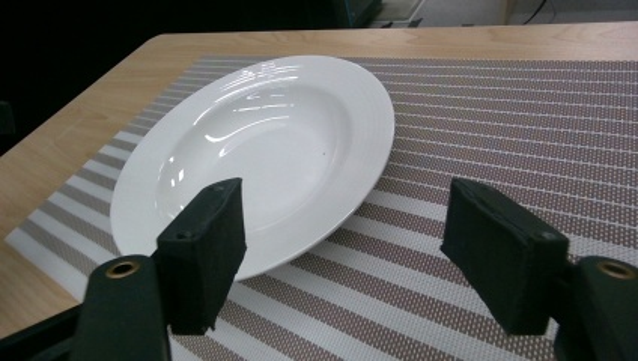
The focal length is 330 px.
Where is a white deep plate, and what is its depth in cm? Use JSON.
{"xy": [285, 127], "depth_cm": 27.2}
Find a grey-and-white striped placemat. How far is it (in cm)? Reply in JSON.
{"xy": [524, 125], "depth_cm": 21.5}
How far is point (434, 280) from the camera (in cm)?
17.2
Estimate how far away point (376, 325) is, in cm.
16.6
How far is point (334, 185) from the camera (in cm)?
18.9
